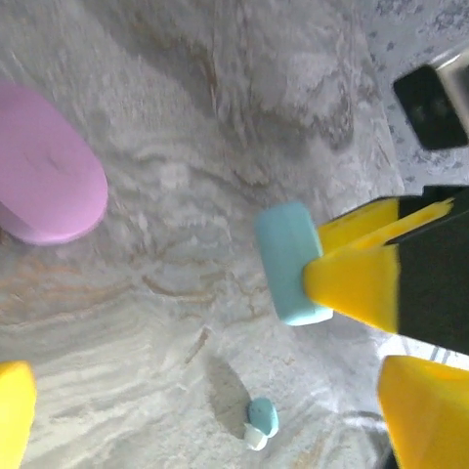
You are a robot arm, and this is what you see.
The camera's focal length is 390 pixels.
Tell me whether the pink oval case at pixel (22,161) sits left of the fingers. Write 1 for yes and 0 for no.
1
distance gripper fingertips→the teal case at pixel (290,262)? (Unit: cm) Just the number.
8.5
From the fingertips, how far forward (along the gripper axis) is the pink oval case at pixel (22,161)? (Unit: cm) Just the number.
5.2
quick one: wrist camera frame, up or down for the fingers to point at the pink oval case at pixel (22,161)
up
